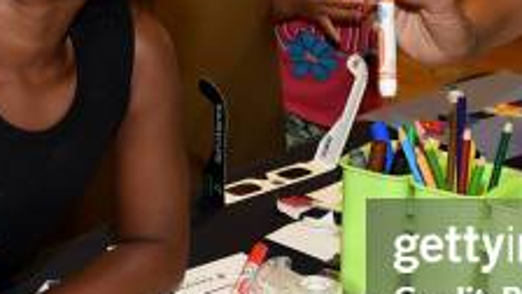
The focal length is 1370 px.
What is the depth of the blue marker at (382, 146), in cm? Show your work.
Opposite edges: (378, 121), (388, 171)
Real span across the view ~ 4.4 cm
Span in the image = sqrt((388 - 378)**2 + (171 - 121)**2) = 51 px
Distance = focal length * real span / span in the image = 1370 * 4.4 / 51 = 118.2 cm
